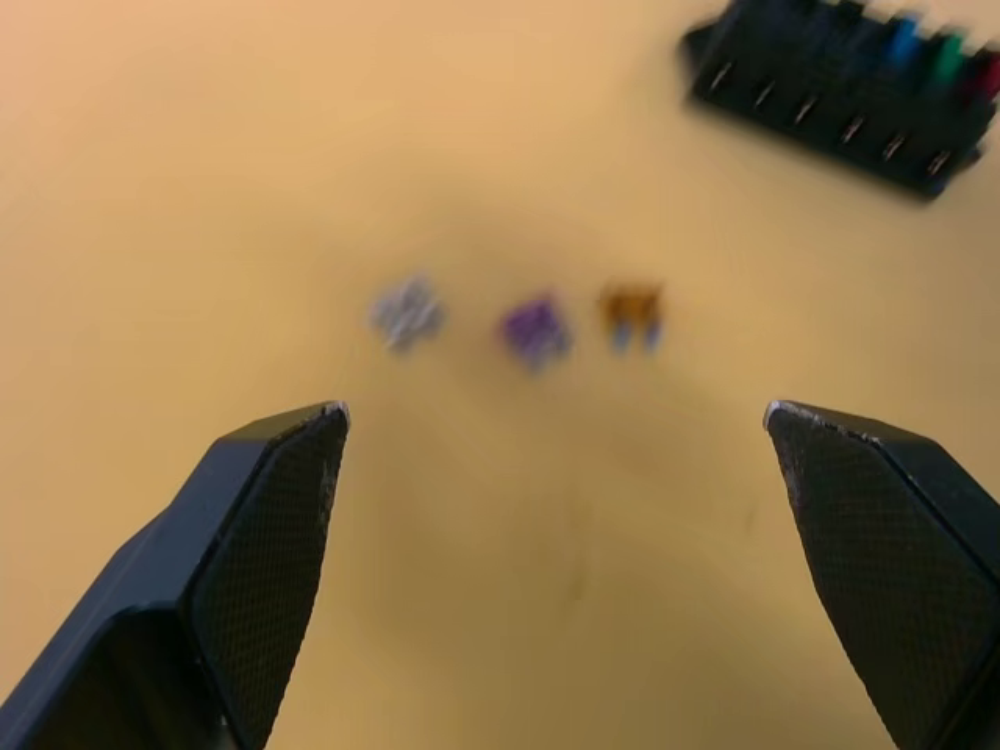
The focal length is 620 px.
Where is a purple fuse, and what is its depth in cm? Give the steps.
Pixel: (536, 335)
Edges: (511, 348), (559, 319)
Span in the image = √((559 - 511)² + (348 - 319)²) = 56 px
True span ≈ 1.8 cm
Depth = focal length × true span / span in the image = 620 × 1.8 / 56 = 19.9 cm
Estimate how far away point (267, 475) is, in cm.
7.1
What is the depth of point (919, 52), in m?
0.208
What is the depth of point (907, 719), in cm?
6.9
